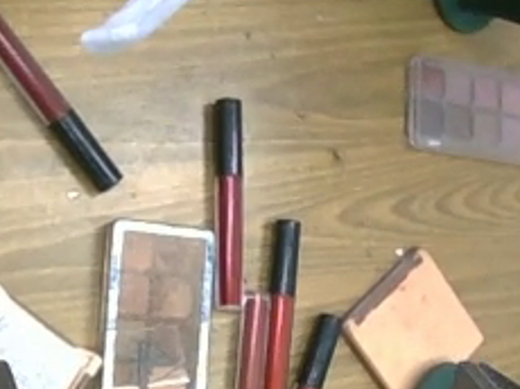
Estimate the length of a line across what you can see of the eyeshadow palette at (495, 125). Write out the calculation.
Real span ≈ 5.3 cm
Endpoints: (491, 159), (504, 71)
Span in the image = √((504 - 491)² + (159 - 71)²) = 89 px
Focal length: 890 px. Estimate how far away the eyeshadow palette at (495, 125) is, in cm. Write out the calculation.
Depth = focal length · real span / span in the image = 890 · 5.3 / 89 = 53.0 cm
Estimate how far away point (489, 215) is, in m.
0.52
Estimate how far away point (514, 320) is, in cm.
52.4
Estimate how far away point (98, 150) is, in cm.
39.7
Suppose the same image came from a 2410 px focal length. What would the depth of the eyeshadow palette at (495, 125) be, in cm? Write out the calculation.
Depth = focal length · real span / span in the image = 2410 · 5.3 / 89 = 143.5 cm
